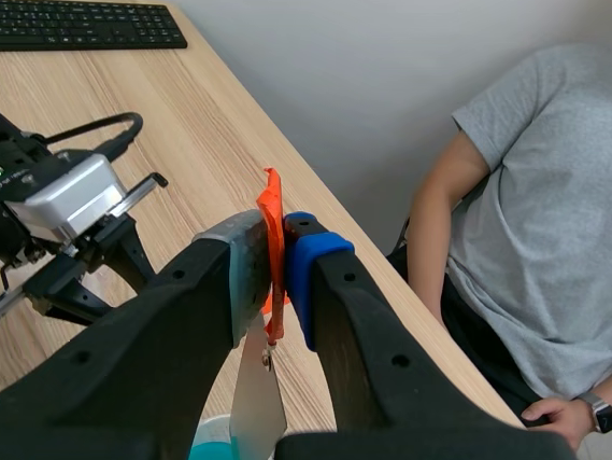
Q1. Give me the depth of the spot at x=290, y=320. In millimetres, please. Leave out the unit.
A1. 472

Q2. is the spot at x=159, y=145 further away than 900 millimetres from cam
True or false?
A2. False.

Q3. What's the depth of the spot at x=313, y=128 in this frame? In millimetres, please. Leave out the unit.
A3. 983

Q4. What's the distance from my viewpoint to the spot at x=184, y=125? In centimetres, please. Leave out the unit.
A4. 61.4

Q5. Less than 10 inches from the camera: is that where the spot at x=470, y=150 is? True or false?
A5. False.

